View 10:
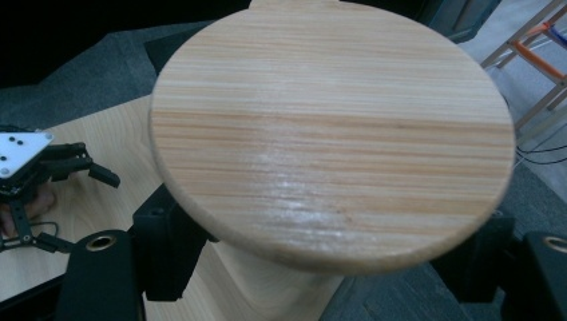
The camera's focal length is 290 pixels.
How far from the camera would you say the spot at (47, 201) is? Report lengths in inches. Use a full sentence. The distance between the lens and the spot at (47, 201) is 15 in.
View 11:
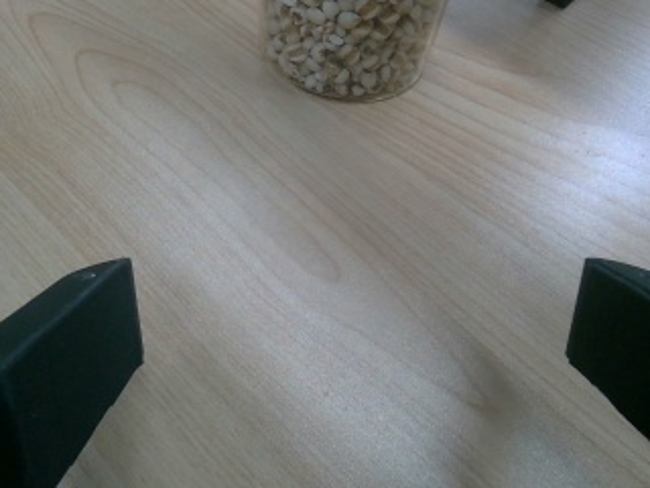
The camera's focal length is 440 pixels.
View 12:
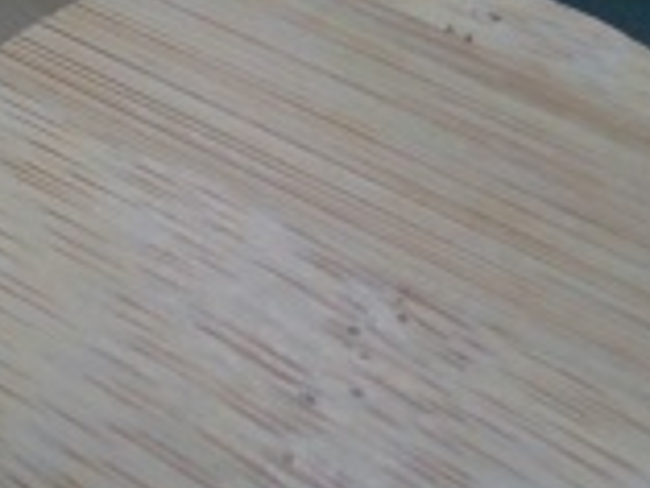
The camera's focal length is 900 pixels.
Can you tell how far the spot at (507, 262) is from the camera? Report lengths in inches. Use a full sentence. The estimated depth of the spot at (507, 262) from the camera is 3 in.
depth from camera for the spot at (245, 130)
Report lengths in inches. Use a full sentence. Measured from the camera, the spot at (245, 130) is 3 in away.
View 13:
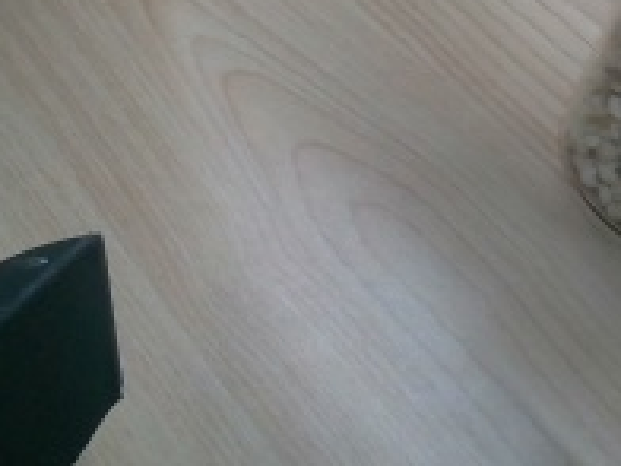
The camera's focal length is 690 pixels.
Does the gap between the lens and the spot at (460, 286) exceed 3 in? yes
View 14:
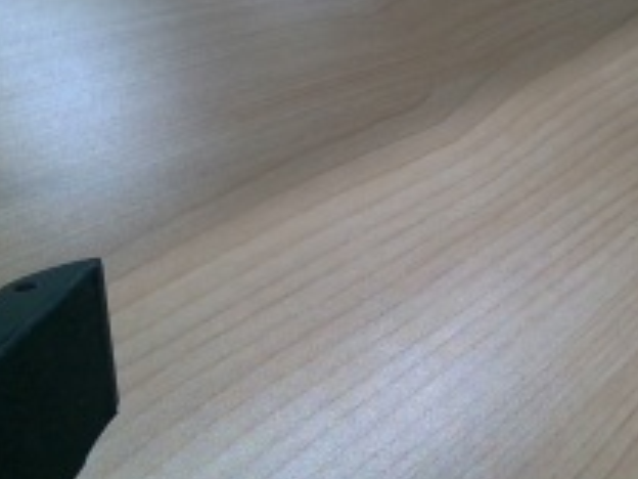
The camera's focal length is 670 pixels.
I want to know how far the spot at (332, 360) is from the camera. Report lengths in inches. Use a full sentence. Relative to the camera, the spot at (332, 360) sits at a depth of 6 in.
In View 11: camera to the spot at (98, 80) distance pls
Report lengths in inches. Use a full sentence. The distance between the lens and the spot at (98, 80) is 6 in.
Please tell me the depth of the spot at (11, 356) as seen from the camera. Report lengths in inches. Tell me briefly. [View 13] The spot at (11, 356) is at a depth of 3 in.
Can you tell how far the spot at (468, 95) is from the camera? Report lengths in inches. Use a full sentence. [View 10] The distance between the lens and the spot at (468, 95) is 3 in.
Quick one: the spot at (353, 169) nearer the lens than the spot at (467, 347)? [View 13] no
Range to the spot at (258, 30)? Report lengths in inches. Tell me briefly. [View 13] The camera depth at the spot at (258, 30) is 7 in.
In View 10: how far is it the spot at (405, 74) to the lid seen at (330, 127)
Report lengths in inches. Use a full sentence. The 3D distance between the spot at (405, 74) and the lid seen at (330, 127) comes to 1 in.
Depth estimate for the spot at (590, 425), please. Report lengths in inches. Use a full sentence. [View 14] From where the picture was taken, the spot at (590, 425) is about 6 in away.
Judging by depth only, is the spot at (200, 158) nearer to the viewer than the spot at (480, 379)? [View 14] no
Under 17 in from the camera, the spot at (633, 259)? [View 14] yes
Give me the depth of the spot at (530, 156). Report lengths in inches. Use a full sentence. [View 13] Looking through the camera, the spot at (530, 156) is about 6 in away.
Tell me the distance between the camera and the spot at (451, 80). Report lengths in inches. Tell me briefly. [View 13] The camera depth at the spot at (451, 80) is 7 in.
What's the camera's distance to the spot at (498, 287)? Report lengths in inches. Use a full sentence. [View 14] The distance from the camera to the spot at (498, 287) is 7 in.
